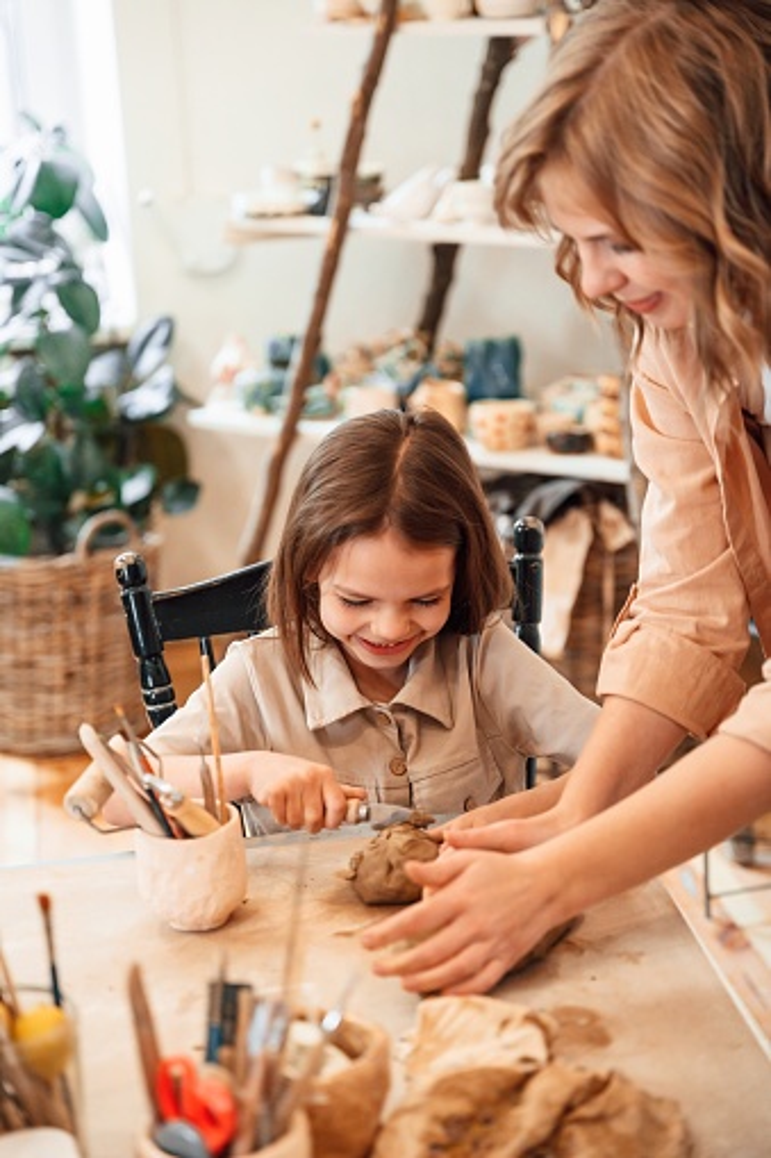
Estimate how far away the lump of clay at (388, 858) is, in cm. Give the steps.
Edge pixels: (350, 857), (437, 857)
Real size across the view ≈ 7.2 cm
Size in pixels = 437 - 350 = 87 px
Focal length ≈ 1610 px
Distance from the camera = focal length · real size / size in pixels = 1610 · 7.2 / 87 = 133.2 cm
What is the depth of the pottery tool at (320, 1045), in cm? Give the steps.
Edge pixels: (357, 972), (277, 1128)
Real size across the view ≈ 9.7 cm
Size in pixels = √((357 - 277)² + (1128 - 972)²) = 175 px
Distance from the camera = focal length · real size / size in pixels = 1610 · 9.7 / 175 = 89.2 cm
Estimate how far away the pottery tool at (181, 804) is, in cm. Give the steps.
Edge pixels: (144, 775), (213, 832)
Real size across the view ≈ 7.3 cm
Size in pixels = √((213 - 144)² + (832 - 775)²) = 89 px
Distance from the camera = focal length · real size / size in pixels = 1610 · 7.3 / 89 = 132.1 cm
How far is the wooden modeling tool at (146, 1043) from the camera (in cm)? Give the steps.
Edge pixels: (131, 966), (161, 1119)
Real size across the view ≈ 8.8 cm
Size in pixels = √((161 - 131)² + (1119 - 966)²) = 156 px
Distance from the camera = focal length · real size / size in pixels = 1610 · 8.8 / 156 = 90.8 cm
